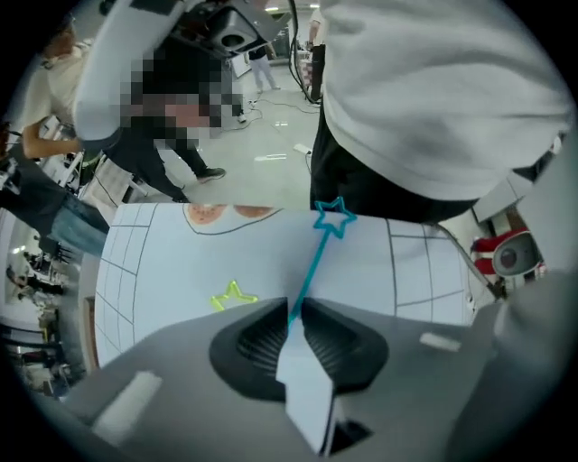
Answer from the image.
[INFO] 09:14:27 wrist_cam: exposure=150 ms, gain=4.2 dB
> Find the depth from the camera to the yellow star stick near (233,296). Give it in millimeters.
112 millimetres.
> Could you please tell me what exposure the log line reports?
150 ms
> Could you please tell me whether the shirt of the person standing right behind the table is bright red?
No, that person's shirt is white or light grey.
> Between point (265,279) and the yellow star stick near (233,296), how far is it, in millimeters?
34 millimetres.
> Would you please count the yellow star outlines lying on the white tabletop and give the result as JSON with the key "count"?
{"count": 1}
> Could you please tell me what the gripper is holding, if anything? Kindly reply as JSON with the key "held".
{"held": "blue stick with a star-shaped end"}
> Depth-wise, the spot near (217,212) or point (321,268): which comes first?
Point (321,268).
